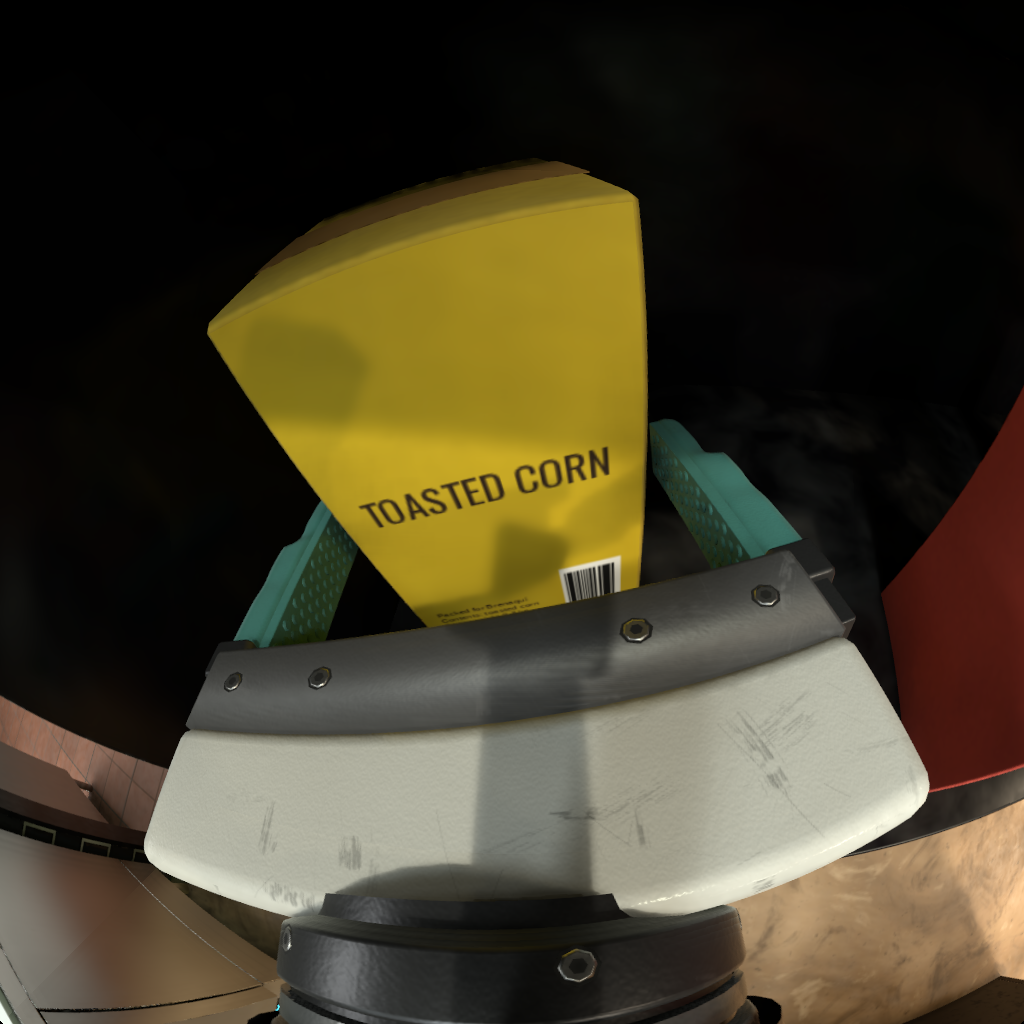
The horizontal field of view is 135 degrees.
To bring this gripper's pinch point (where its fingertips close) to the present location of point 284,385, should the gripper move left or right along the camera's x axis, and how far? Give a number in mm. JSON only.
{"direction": "left", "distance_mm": 49}

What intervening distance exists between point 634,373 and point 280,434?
0.305 ft

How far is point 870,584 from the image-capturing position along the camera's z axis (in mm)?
194

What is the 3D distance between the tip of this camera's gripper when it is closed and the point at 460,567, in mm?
35

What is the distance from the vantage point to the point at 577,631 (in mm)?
61

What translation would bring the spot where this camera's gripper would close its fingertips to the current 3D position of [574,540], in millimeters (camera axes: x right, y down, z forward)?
(28, 21, 2)

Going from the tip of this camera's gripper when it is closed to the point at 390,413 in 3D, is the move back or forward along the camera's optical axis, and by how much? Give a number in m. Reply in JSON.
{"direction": "back", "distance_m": 0.049}

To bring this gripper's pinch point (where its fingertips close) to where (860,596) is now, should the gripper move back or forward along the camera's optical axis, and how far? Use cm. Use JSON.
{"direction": "forward", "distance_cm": 4.0}

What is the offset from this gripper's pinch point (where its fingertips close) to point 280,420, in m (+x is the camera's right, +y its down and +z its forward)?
(-0.054, -0.012, -0.053)

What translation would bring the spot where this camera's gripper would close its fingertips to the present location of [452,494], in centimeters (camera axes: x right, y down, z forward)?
(-1.2, 0.6, -2.4)

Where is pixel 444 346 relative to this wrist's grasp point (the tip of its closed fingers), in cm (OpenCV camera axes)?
(-1.0, -2.6, -6.1)

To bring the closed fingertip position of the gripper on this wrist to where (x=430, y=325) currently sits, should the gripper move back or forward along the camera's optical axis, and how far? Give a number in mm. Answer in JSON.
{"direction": "back", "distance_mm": 65}

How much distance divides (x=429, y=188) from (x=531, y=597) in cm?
16.8

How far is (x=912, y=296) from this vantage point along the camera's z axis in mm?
203

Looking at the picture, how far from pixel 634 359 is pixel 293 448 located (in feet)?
0.301

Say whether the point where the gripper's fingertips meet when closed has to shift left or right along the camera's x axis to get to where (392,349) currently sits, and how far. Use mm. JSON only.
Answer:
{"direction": "left", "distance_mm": 21}

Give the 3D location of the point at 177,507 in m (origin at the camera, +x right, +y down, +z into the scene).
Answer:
(-0.110, -0.001, 0.114)

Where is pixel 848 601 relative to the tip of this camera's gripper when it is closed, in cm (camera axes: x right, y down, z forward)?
(19.7, 6.2, 4.1)

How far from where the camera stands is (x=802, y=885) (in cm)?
58.1

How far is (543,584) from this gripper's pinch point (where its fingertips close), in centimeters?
5.0
